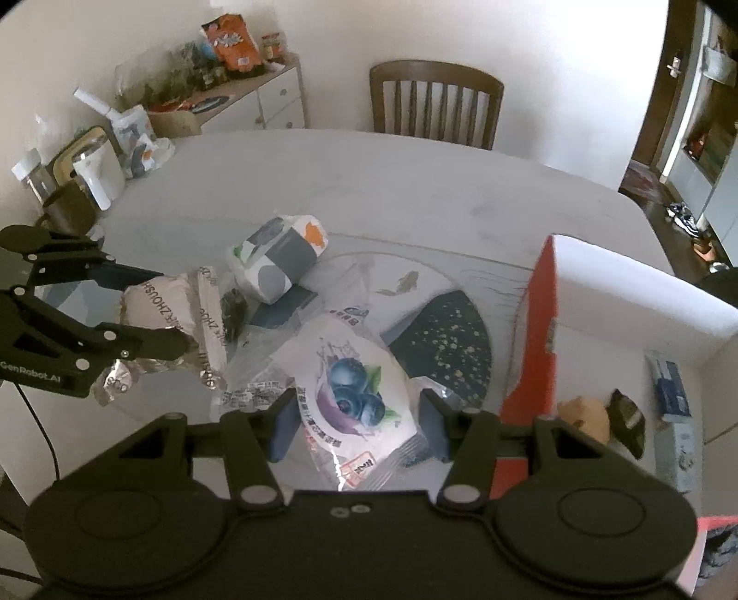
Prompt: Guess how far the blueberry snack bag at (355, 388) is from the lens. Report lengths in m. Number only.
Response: 0.128

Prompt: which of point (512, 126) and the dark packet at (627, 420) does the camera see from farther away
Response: point (512, 126)

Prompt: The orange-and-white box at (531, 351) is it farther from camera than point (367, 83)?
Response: No.

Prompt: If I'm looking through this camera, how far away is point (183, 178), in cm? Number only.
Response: 55.7

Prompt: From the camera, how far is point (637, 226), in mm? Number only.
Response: 423

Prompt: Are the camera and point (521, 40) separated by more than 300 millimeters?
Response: Yes.

